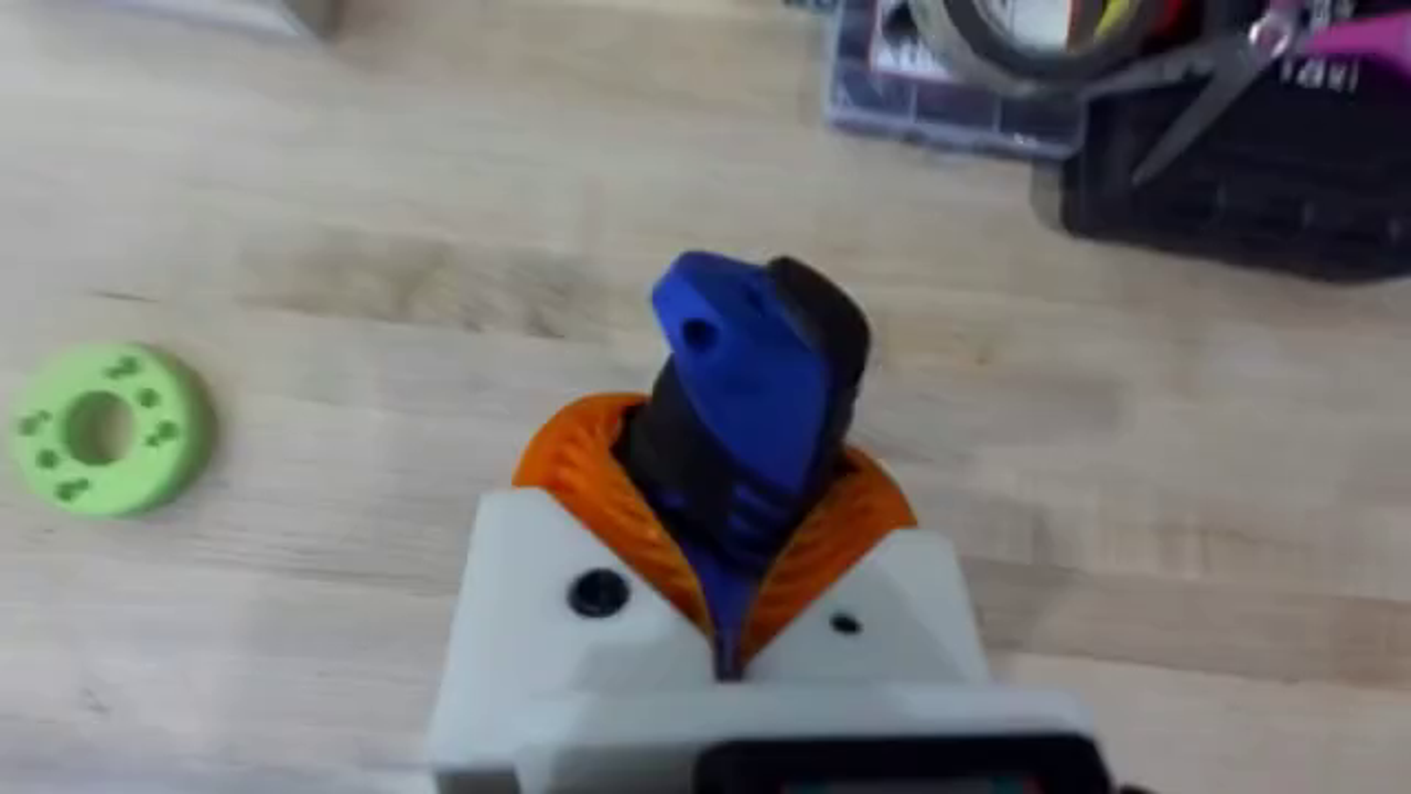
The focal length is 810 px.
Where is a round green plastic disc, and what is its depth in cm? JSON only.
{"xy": [111, 431], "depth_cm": 41.8}
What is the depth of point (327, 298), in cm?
42.7
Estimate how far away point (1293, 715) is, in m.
0.41
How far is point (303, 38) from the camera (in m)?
0.44
